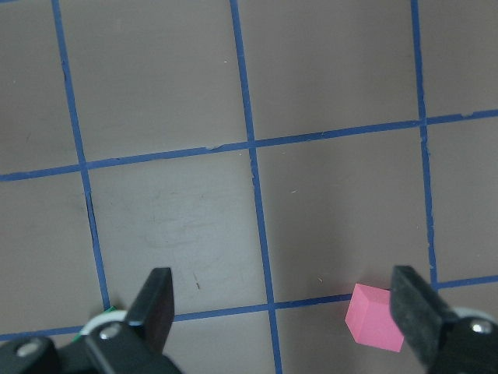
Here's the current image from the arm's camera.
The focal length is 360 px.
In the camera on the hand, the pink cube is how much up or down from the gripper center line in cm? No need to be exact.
Nudge it 20 cm down.

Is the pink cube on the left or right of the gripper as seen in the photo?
My answer: right.

